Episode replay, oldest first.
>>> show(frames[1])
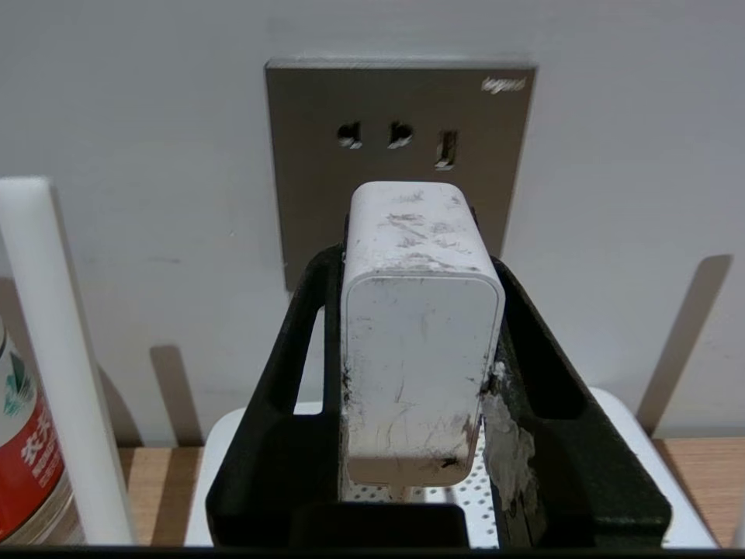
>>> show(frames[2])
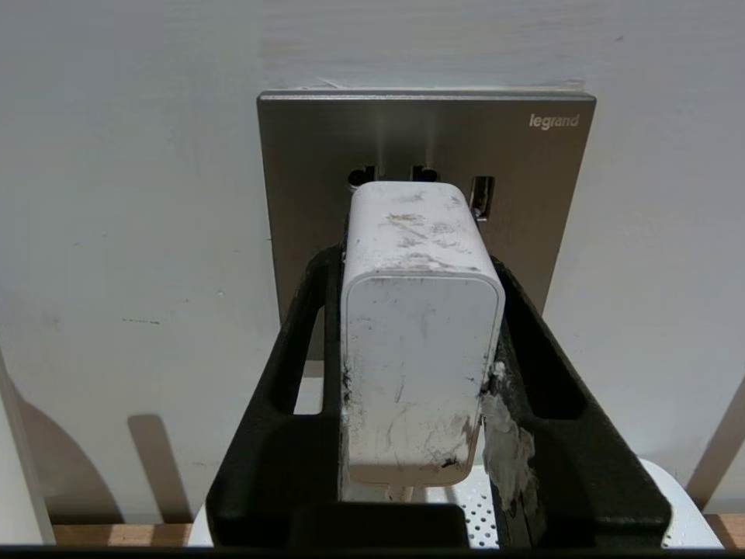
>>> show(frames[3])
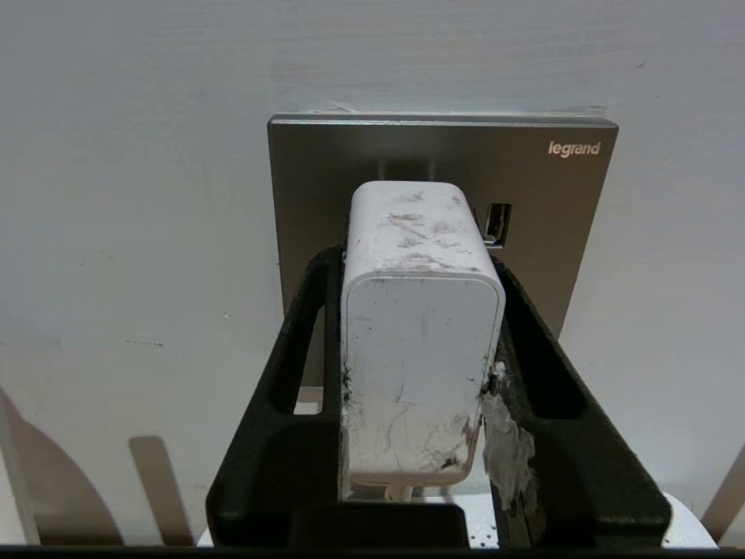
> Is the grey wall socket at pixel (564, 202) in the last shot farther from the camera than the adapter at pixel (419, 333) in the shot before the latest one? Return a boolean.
true
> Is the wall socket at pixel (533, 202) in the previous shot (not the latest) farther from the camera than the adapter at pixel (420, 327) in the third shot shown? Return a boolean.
true
